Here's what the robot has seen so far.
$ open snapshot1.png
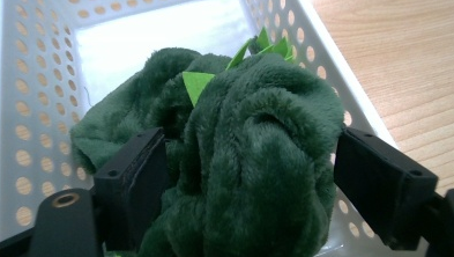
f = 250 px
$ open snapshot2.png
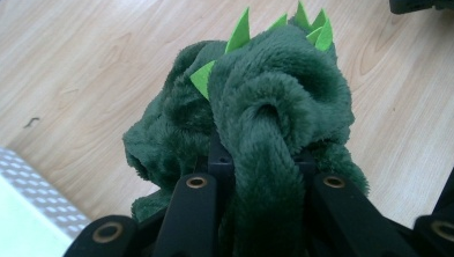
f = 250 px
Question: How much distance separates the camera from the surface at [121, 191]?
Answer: Approximately 27.4 cm

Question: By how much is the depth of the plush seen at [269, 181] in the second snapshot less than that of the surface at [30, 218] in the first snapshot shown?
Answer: 3.9 cm

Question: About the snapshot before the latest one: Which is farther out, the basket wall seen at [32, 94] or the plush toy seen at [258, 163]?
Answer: The basket wall

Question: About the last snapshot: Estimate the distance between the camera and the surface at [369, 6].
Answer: Approximately 33.1 cm

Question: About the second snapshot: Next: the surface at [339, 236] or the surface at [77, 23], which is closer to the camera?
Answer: The surface at [339, 236]

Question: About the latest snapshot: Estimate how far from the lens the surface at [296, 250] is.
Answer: Approximately 7.8 cm

